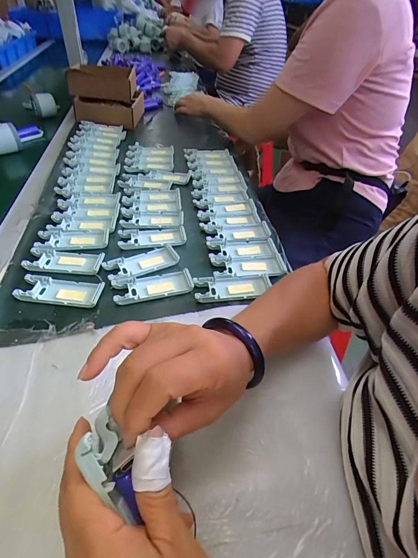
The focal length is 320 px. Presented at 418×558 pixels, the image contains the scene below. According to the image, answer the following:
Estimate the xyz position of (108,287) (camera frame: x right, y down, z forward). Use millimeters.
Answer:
(-134, 11, 430)

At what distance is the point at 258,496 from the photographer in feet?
0.84

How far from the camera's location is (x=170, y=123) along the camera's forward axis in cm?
94.6

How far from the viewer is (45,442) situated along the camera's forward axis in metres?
0.28

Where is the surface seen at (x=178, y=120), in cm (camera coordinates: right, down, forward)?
(-9.1, -47.3, 95.8)

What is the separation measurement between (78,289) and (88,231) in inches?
5.15

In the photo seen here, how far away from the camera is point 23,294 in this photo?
0.40 m

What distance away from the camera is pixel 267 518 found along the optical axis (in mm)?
246

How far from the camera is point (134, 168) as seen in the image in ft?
2.27

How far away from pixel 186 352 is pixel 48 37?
2200mm

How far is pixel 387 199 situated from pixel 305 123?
25.6 centimetres

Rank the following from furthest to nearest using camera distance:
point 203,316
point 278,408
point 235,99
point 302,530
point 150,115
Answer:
point 235,99, point 150,115, point 203,316, point 278,408, point 302,530

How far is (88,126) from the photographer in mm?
817

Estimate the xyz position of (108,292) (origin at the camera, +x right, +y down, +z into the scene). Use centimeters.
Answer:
(-13.3, 1.7, 42.5)

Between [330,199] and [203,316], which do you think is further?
[330,199]

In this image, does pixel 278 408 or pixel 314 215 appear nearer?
pixel 278 408

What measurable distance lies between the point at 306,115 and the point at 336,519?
0.67m

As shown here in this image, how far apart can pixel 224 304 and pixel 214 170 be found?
1.270 feet

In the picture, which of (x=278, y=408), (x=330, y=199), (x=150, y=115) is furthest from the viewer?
(x=150, y=115)

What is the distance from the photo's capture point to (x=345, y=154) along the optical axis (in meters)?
0.67

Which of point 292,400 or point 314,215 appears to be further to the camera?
point 314,215

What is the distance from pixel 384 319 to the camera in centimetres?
26.0

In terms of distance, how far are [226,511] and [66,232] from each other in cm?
43.8
